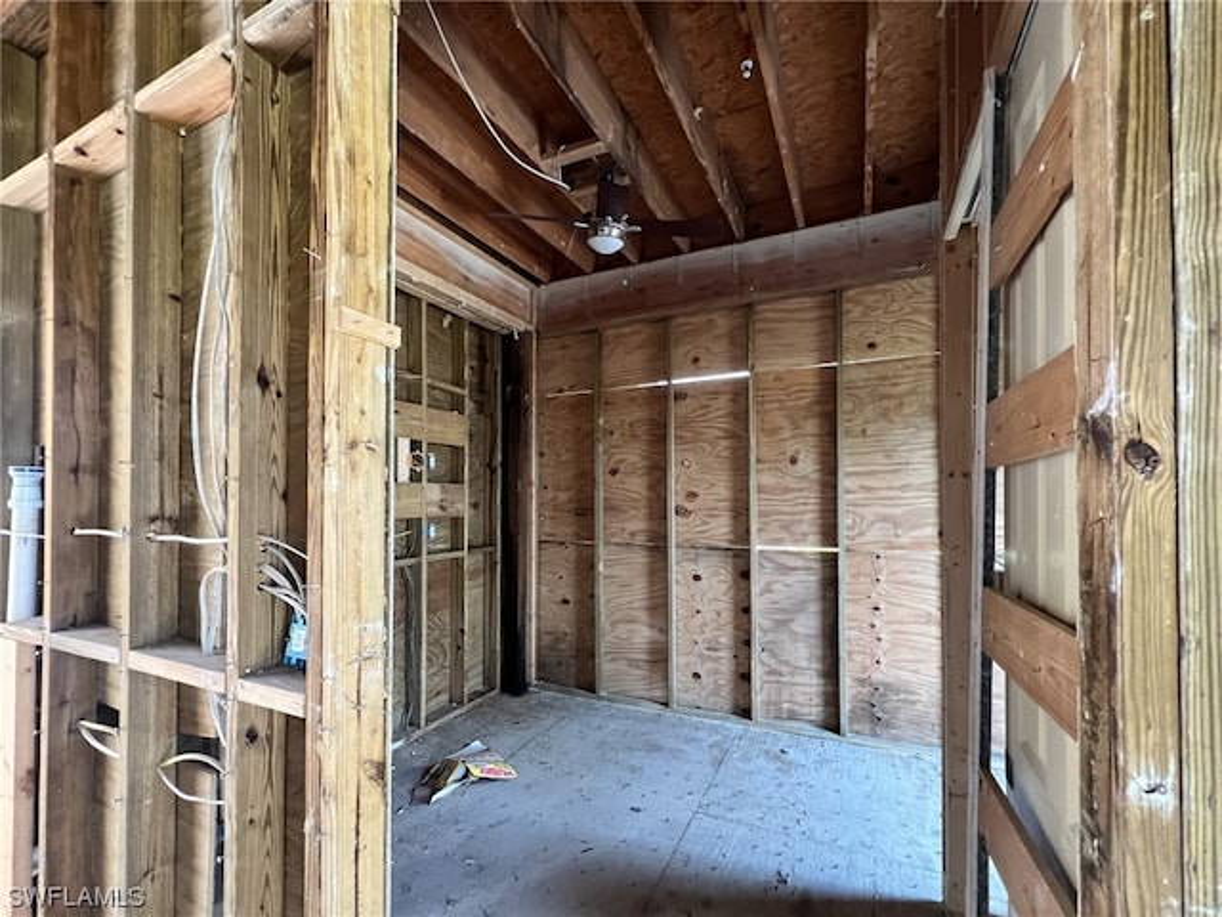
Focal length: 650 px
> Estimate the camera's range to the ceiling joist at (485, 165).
9.8 ft
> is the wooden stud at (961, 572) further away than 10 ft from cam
nope
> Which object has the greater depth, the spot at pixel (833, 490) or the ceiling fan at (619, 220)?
the spot at pixel (833, 490)
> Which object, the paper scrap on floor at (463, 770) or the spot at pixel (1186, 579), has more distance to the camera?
the paper scrap on floor at (463, 770)
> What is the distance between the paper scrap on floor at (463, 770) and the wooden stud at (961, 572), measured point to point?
7.5 ft
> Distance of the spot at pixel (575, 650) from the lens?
13.6 ft
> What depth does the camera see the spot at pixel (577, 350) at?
13.8 ft
